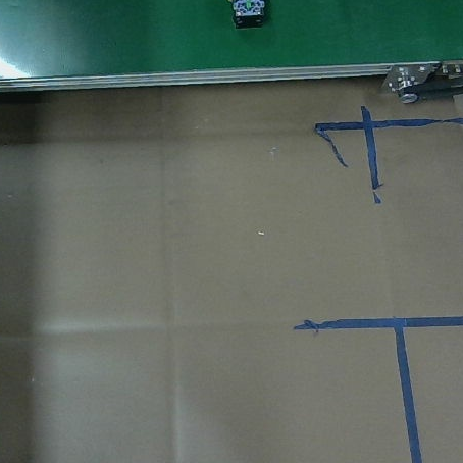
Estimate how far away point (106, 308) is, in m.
0.798
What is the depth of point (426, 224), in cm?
82.4
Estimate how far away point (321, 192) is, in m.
0.844
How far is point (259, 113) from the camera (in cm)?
89.2
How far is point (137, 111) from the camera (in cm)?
90.2
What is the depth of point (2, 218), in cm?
85.1
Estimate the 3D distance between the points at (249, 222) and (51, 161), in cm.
25.1
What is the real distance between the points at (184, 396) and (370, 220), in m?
0.291
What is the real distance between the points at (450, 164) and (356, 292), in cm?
19.9
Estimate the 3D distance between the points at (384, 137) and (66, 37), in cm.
40.6
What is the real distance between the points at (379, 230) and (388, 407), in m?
0.193
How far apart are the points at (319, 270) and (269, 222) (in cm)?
7.8
